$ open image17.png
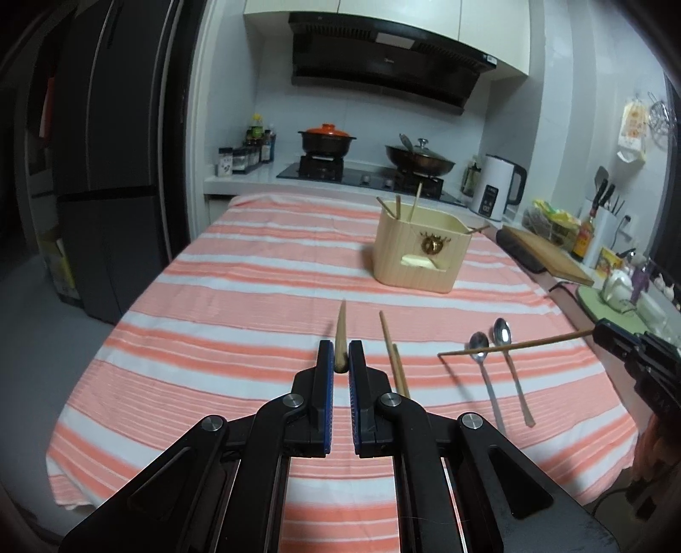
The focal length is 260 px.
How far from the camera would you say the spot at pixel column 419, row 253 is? 439 millimetres
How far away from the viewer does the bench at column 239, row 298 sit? 384 millimetres
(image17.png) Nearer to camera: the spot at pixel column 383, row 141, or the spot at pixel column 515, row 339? the spot at pixel column 515, row 339
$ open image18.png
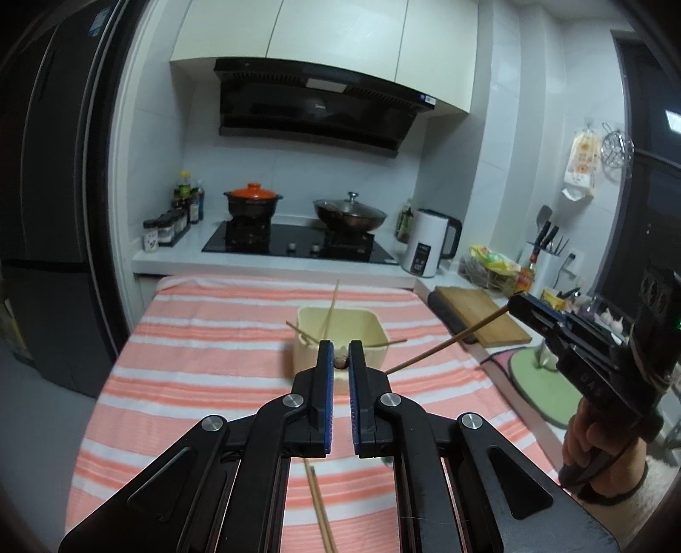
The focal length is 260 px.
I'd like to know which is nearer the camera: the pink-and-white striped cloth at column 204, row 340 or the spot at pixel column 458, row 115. the pink-and-white striped cloth at column 204, row 340
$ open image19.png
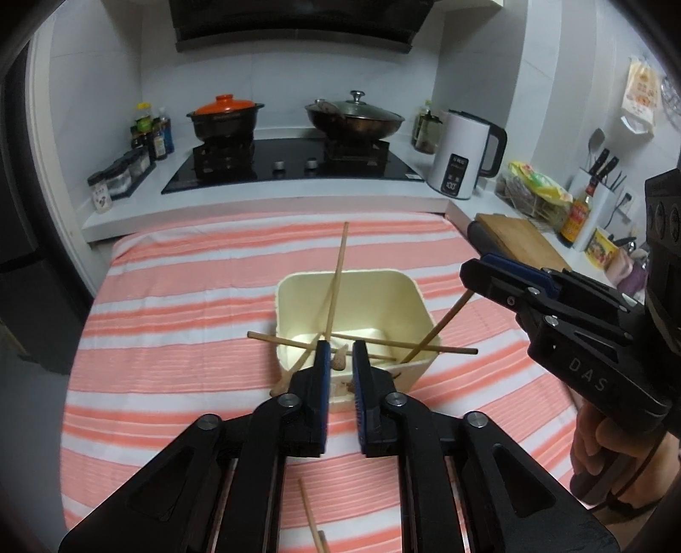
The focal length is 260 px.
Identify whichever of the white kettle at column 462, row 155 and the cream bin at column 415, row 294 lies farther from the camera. the white kettle
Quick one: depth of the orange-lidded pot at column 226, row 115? 587 millimetres
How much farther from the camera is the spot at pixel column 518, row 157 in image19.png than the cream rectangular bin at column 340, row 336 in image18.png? 127 millimetres
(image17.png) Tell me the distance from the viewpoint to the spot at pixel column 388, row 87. 1010 millimetres
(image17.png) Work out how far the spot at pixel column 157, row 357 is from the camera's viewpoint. 260 millimetres
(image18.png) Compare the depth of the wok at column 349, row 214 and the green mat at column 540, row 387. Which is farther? the wok
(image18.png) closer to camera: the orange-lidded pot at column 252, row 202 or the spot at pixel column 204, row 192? the orange-lidded pot at column 252, row 202
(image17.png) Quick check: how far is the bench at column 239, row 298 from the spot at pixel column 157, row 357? 159 millimetres
